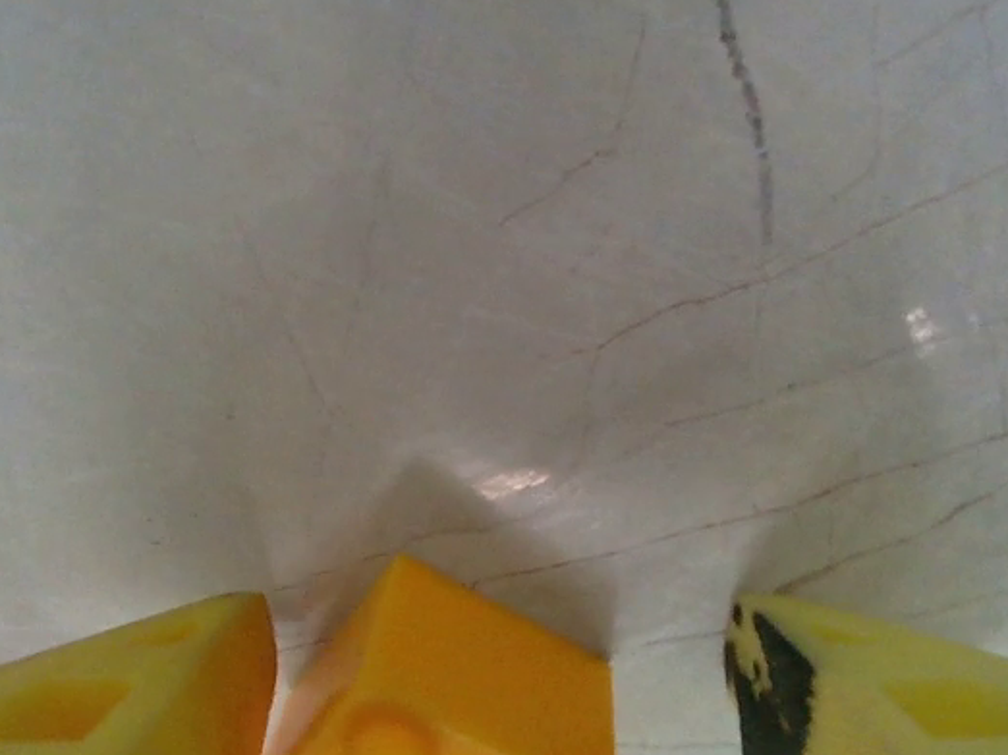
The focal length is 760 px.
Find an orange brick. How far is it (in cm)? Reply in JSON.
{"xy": [443, 694], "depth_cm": 7.8}
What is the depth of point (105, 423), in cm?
8.5
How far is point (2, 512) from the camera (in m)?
0.093
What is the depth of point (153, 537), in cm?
9.2
